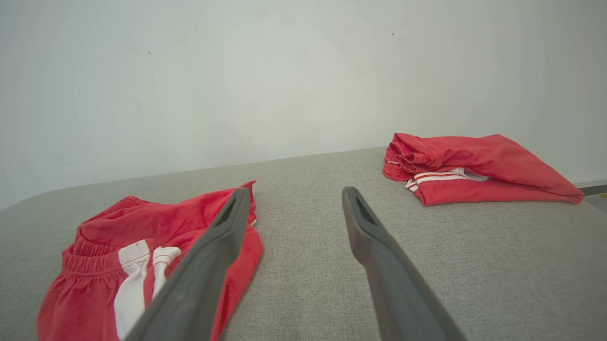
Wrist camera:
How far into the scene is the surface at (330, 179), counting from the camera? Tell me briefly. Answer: 35.9 centimetres or so.
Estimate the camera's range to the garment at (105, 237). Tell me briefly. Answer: The garment at (105, 237) sits about 21.6 centimetres away.
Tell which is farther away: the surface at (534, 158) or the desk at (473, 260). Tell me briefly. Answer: The surface at (534, 158) is further.
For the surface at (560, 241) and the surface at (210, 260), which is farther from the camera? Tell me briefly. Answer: The surface at (560, 241), I'd say.
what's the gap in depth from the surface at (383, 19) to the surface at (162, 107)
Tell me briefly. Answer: Just about 9.4 centimetres.
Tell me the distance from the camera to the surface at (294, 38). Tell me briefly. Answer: It's about 52.8 centimetres away.
